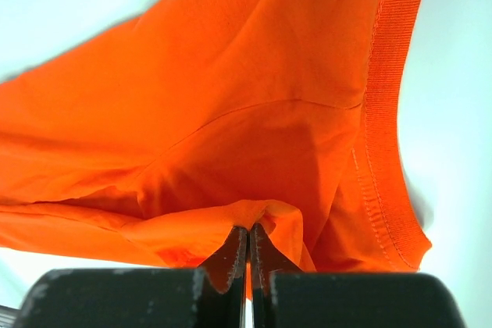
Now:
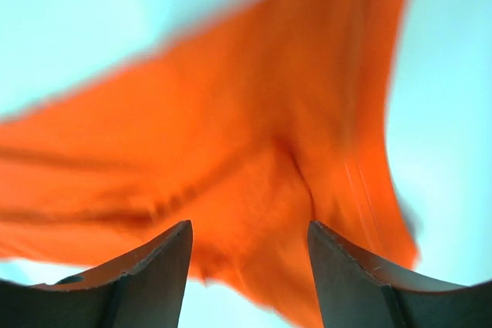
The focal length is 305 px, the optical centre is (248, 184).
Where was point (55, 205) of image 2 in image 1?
[37, 190]
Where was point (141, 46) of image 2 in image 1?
[129, 14]
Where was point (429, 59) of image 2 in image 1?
[451, 33]
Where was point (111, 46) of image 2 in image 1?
[95, 14]
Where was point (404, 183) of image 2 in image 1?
[414, 171]
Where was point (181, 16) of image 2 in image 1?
out of view
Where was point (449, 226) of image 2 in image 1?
[459, 218]
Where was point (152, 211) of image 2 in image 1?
[142, 197]
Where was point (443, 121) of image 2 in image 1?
[462, 104]
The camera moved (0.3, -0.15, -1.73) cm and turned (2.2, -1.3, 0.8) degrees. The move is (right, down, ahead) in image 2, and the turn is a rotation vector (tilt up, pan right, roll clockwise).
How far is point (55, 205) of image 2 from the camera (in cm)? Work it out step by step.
Same point in image 1: (37, 190)
Lens distortion: small
Without the rotation = (37, 190) rotated by (-2.2, 1.3, -0.8) degrees = (47, 204)
Shift in x = 47 − 55 = -8 px, too small to triangulate
Depth by eye ≈ 34.6 cm
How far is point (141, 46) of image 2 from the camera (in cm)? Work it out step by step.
Same point in image 1: (129, 14)
Lens distortion: small
Without the rotation = (129, 14) rotated by (-2.2, 1.3, -0.8) degrees = (137, 32)
Shift in y = 32 − 46 = -14 px
Pixels from centre = 32 − 184 = -152 px
Depth = (focal length × move down − pixels from centre × move ahead) ÷ shift = (305 × (-0.15) − (-152) × (-1.73)) ÷ (-14) = (-45.75 − 262.96) ÷ (-14) = -308.71 ÷ (-14) = 22.1 cm
